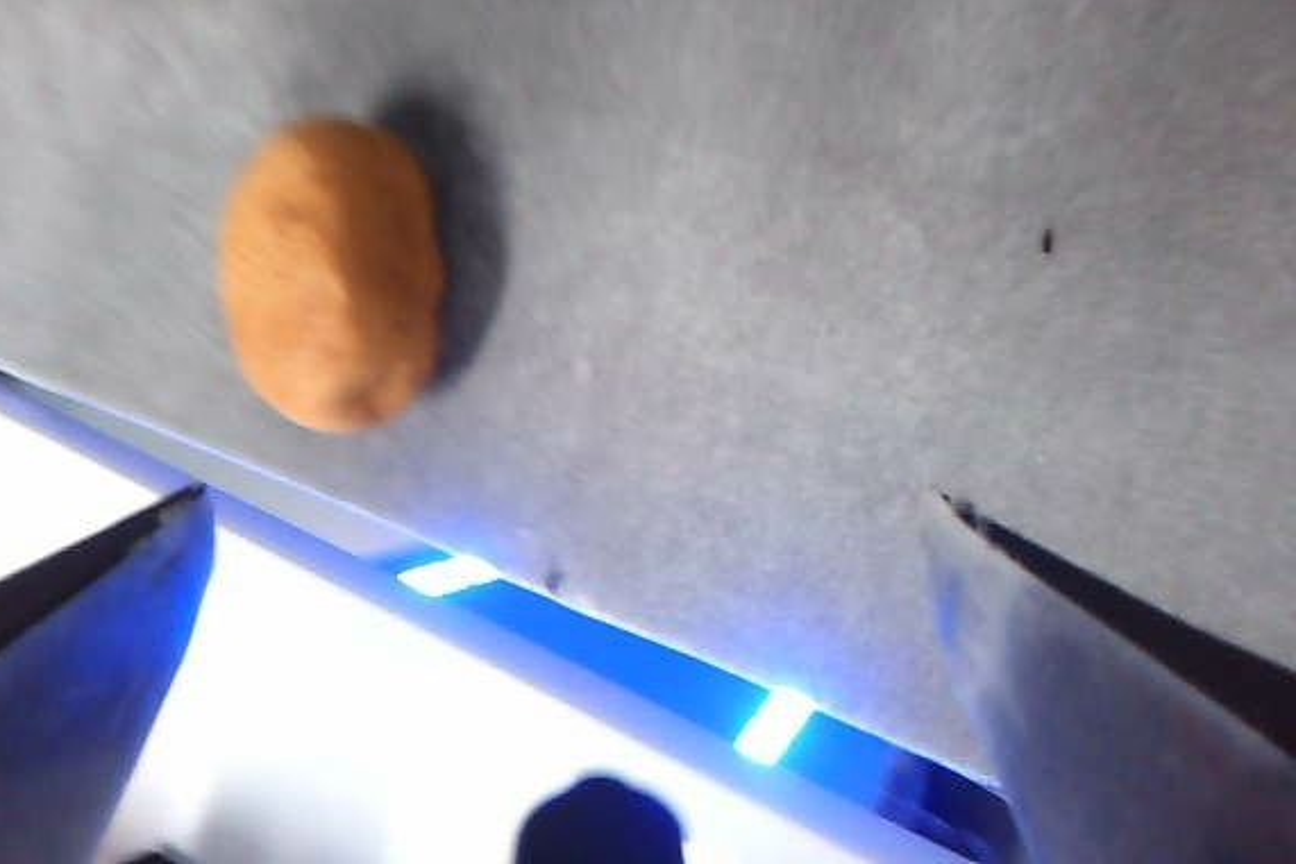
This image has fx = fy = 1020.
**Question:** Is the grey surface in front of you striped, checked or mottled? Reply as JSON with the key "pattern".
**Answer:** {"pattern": "mottled"}

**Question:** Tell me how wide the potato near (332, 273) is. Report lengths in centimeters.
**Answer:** 6.7

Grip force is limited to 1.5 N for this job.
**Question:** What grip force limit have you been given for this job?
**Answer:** 1.5 N

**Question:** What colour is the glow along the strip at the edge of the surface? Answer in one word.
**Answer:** Blue

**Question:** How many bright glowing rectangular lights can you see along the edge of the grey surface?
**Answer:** There are two bright glowing lights along the edge.

